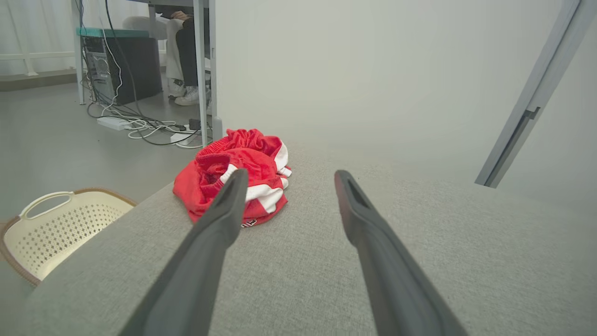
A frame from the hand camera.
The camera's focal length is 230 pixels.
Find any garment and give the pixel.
(247, 153)
